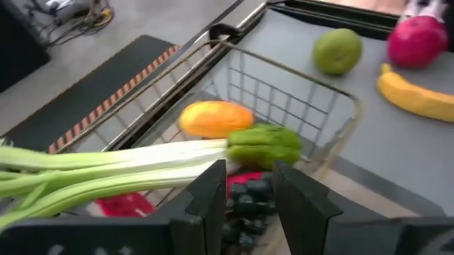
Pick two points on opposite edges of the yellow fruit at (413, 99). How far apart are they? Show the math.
True size ≈ 3.7 cm
Opposite edges: (409, 110), (420, 87)
Apparent size = √((420 − 409)² + (110 − 87)²) = 25 px
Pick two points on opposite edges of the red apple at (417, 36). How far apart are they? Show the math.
True size ≈ 8.2 cm
Opposite edges: (417, 16), (417, 67)
Apparent size = 67 − 16 = 51 px
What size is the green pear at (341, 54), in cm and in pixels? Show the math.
True size ≈ 7.7 cm
Opposite edges: (322, 35), (353, 66)
Apparent size = √((353 − 322)² + (66 − 35)²) = 44 px
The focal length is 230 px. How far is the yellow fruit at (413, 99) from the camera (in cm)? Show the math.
Depth = focal length × true size ÷ apparent size = 230 × 3.7 ÷ 25 = 34.0 cm
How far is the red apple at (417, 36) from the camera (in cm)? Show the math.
Depth = focal length × true size ÷ apparent size = 230 × 8.2 ÷ 51 = 37.0 cm
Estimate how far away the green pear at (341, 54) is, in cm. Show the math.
Depth = focal length × true size ÷ apparent size = 230 × 7.7 ÷ 44 = 40.2 cm
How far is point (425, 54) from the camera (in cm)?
37.1
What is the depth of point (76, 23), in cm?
247.1
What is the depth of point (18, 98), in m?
1.843
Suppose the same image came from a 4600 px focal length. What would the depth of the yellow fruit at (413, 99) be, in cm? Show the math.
Depth = focal length × true size ÷ apparent size = 4600 × 3.7 ÷ 25 = 680.8 cm
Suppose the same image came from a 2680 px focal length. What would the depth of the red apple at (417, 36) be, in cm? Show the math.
Depth = focal length × true size ÷ apparent size = 2680 × 8.2 ÷ 51 = 430.9 cm
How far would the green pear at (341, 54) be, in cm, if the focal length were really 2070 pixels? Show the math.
Depth = focal length × true size ÷ apparent size = 2070 × 7.7 ÷ 44 = 362.2 cm
